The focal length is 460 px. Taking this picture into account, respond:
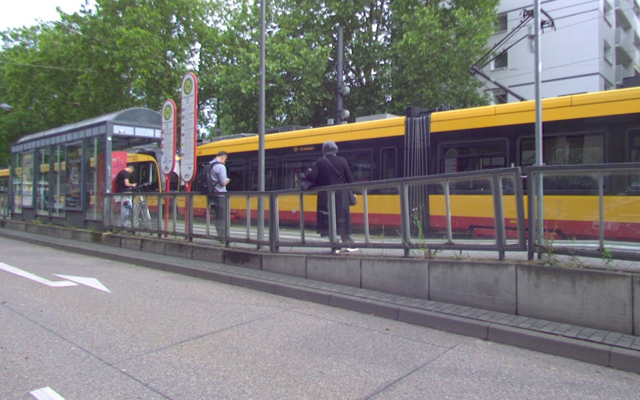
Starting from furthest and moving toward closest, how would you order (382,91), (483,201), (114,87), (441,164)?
1. (114,87)
2. (382,91)
3. (441,164)
4. (483,201)

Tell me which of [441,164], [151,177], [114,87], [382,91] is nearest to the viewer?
[441,164]

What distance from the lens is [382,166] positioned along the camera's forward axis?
12909 millimetres

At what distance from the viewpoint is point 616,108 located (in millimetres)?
8753

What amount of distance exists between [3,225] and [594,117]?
62.1ft

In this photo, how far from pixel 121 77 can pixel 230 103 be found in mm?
12956

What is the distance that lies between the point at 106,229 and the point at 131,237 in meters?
1.39

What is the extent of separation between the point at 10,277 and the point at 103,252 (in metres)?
2.18

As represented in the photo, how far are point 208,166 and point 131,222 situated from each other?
10.2 feet

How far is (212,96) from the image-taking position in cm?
3632

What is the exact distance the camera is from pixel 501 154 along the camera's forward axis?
34.5ft

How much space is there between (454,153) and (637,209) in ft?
18.6

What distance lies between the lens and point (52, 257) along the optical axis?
10.9 metres

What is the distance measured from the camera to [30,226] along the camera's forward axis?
1515cm

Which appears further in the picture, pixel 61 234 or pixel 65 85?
pixel 65 85

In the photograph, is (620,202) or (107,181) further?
(107,181)

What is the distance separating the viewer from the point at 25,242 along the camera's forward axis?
13879 millimetres

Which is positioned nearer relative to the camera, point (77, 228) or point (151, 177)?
point (77, 228)

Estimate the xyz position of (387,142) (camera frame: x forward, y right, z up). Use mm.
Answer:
(12749, 1880, 1554)

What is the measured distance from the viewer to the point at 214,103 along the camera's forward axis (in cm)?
4175

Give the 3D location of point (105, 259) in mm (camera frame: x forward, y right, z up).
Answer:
(10017, -4510, -1209)

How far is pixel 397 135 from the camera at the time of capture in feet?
41.1

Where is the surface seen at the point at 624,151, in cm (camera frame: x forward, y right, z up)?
(877, 597, 93)
